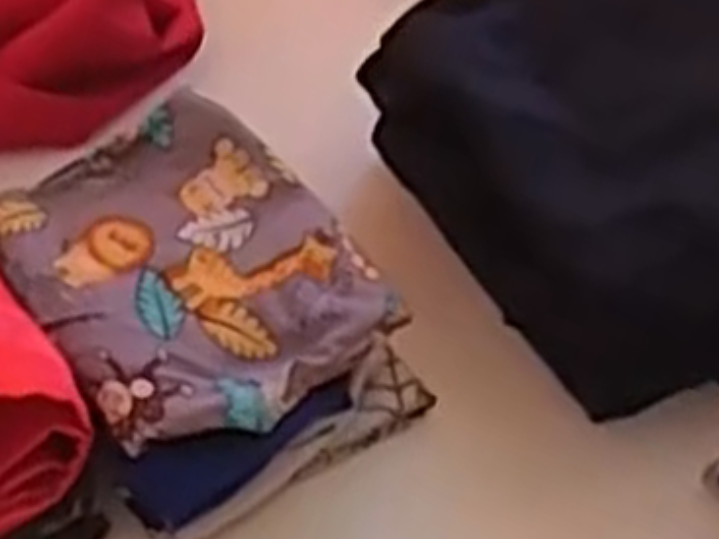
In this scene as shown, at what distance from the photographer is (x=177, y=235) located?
2.273ft

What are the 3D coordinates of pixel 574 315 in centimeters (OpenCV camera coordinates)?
(9.2, 2.0, 67.2)

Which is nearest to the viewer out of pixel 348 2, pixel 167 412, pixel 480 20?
pixel 167 412

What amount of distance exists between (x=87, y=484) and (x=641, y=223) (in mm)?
257

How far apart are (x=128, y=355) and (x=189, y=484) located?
6.0 cm

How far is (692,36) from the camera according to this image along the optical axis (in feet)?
2.532

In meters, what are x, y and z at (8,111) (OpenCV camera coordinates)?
(-0.189, -0.085, 0.814)

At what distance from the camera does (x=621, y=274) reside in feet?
2.136

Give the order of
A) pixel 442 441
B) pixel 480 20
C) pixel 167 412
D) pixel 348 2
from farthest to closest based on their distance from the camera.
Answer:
pixel 348 2 → pixel 480 20 → pixel 442 441 → pixel 167 412

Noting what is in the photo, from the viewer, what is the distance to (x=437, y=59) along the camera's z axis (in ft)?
2.432

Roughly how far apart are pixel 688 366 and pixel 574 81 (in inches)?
5.85

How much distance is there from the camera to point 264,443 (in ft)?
2.100

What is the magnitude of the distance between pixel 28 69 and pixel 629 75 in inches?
12.39

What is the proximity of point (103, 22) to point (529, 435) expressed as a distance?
1.044ft

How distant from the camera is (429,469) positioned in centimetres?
68.7

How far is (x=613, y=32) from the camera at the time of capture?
0.772 meters

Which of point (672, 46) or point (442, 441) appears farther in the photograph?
point (672, 46)

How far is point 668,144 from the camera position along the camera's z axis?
0.691 m

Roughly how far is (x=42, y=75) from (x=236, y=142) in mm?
156

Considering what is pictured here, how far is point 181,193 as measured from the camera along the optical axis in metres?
0.706

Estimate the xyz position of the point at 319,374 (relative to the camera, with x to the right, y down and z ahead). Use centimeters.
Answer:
(-1.7, 4.4, 64.7)

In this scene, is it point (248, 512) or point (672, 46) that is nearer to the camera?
point (248, 512)

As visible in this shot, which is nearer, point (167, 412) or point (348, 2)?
point (167, 412)
